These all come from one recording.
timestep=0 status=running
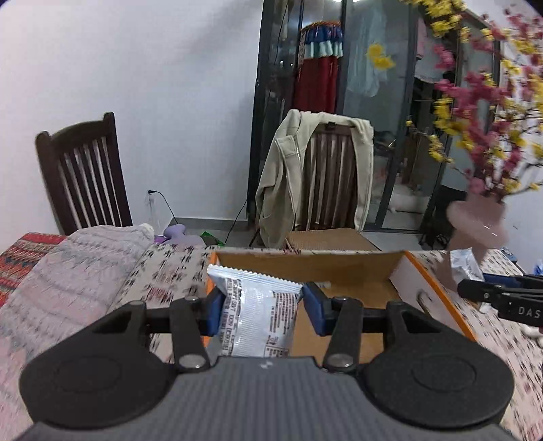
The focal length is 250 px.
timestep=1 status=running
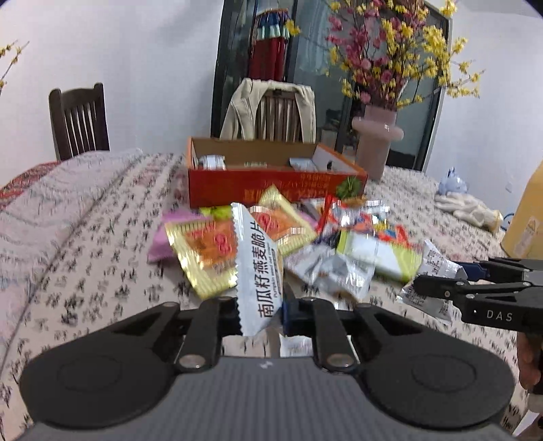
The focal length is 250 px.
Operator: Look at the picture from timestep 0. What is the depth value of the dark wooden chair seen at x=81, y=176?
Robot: Roughly 62.7cm.
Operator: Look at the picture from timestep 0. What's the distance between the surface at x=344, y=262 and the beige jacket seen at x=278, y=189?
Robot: Roughly 71.7cm.
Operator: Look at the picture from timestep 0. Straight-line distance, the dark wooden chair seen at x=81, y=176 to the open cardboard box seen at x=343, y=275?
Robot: Roughly 77.4cm.
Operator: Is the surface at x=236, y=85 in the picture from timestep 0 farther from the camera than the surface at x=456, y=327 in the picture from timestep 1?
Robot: Yep.
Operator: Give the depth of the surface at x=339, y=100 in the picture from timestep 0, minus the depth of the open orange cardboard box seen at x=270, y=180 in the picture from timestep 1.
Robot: 114.1cm.
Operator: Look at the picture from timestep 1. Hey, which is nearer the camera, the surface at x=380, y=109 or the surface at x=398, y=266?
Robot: The surface at x=398, y=266.
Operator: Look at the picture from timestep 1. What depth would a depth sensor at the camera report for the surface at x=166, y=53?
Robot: Roughly 134.2cm.
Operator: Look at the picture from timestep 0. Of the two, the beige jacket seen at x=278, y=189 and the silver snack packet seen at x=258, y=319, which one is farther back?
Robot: The beige jacket.
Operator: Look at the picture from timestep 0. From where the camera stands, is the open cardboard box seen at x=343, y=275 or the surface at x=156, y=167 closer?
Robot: The open cardboard box seen at x=343, y=275.
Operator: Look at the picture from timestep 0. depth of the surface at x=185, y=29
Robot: Roughly 111.3cm.
